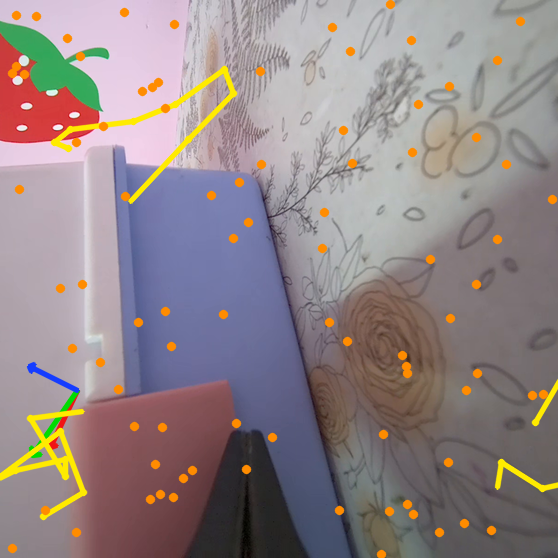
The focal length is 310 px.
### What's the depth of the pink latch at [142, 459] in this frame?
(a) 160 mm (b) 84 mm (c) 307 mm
(b) 84 mm

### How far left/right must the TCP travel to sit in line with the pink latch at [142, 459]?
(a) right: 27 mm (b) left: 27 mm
(b) left: 27 mm

